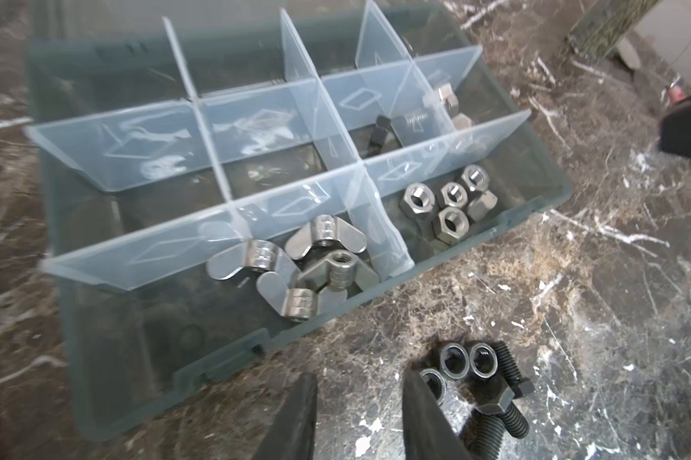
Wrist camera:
### When passing the silver hex nuts at <452, 201> over to the wing nuts at <342, 273>, does the object travel leftward in the photo?
yes

### To crop this photo so the silver hex nuts at <452, 201> is cut out but the wing nuts at <342, 273> stays in, which side should be trimmed: right or left?
right

### To slip past the black nuts at <455, 360> without contact, should the gripper travel along the right or left part of the frame?
left

